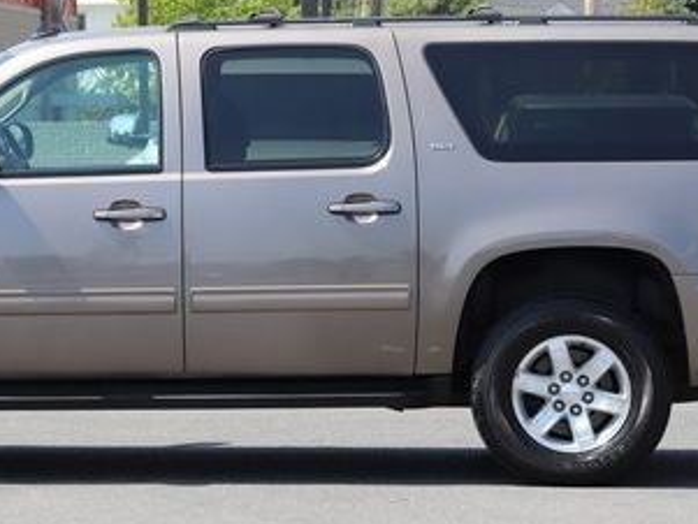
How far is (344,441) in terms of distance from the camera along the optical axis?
13363mm

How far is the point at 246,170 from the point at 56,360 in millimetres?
1129

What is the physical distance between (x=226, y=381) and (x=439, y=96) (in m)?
1.50

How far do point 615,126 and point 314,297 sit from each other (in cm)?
148

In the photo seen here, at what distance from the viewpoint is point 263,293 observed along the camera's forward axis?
1154cm

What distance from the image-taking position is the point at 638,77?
38.8 feet

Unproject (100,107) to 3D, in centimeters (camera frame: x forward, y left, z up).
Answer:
(1185, 107, 66)

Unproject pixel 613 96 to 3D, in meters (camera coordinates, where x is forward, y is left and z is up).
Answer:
(11.81, -1.12, 0.70)

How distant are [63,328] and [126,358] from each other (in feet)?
0.96

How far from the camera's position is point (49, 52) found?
11.8 meters

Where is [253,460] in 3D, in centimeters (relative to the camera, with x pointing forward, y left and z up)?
(1261, 43, -90)

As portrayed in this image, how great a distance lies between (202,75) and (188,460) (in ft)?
6.24

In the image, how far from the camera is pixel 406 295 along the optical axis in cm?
1157

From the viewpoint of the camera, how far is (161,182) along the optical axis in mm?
11571

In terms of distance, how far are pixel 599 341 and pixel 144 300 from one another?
6.25ft

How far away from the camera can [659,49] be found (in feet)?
38.7

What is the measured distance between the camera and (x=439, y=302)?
1159 cm

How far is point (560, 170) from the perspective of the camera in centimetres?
1166
